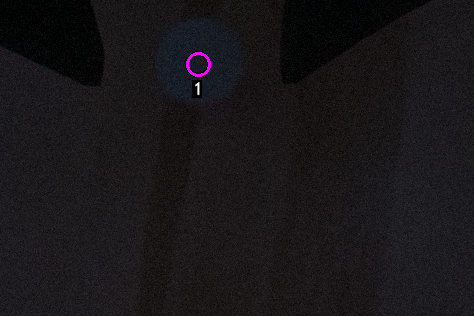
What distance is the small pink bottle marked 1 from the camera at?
0.127 metres

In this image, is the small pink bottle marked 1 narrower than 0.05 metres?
yes

